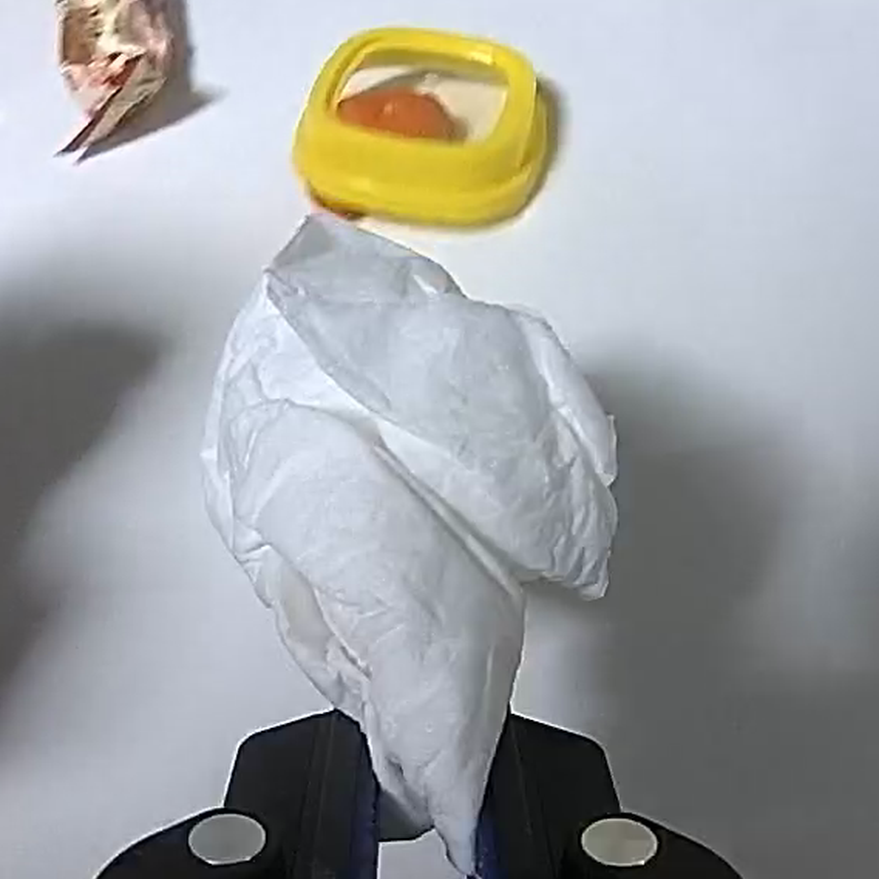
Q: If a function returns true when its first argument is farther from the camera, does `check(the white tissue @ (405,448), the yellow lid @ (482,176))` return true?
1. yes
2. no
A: 2
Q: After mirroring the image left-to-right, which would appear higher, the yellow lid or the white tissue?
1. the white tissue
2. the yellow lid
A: 2
